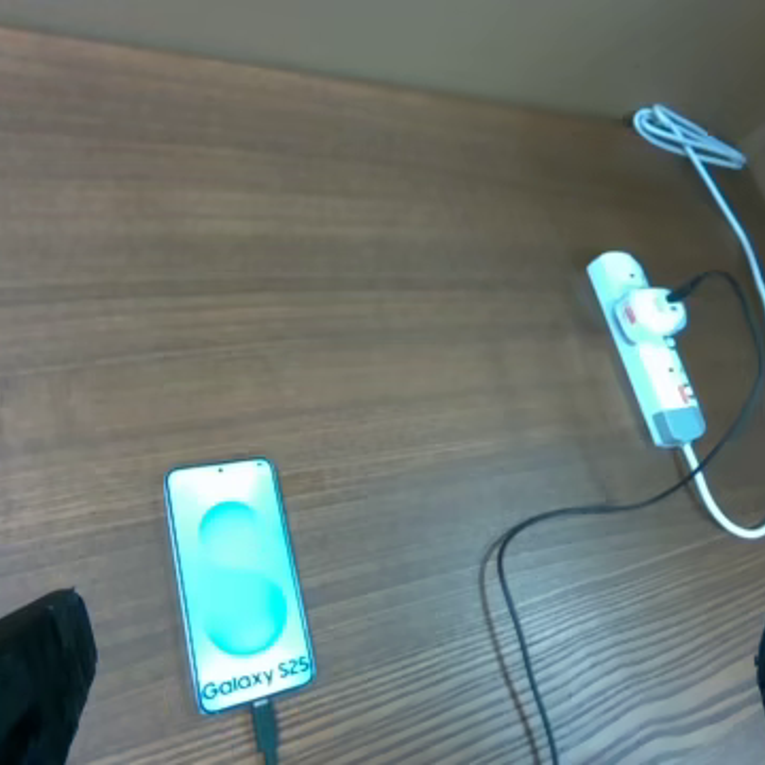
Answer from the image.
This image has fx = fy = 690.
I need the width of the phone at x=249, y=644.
The width of the phone at x=249, y=644 is 7.0 cm.
